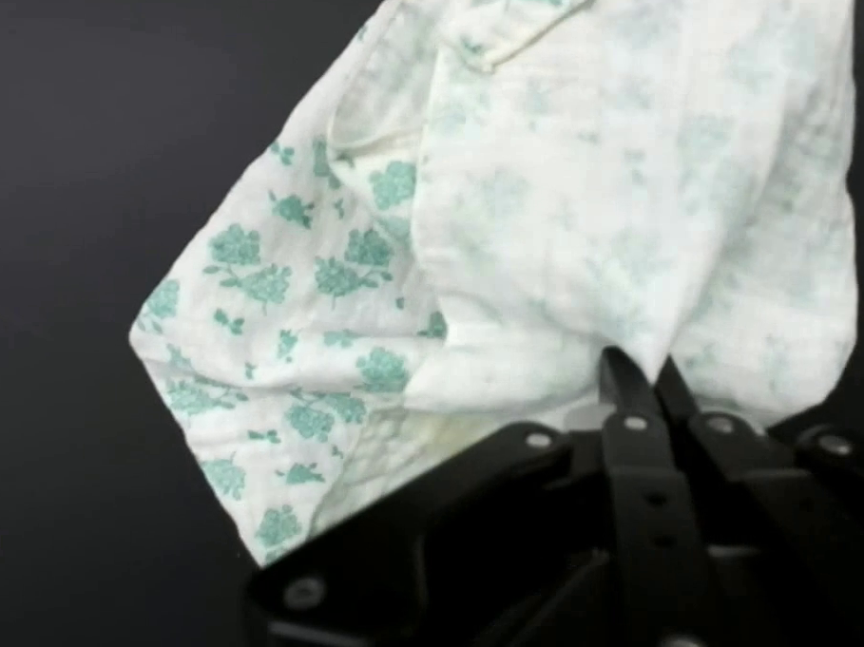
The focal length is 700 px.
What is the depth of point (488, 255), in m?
0.17
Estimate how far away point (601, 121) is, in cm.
17.2
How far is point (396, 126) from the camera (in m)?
0.20
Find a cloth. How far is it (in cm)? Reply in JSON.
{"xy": [542, 189], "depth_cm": 17.2}
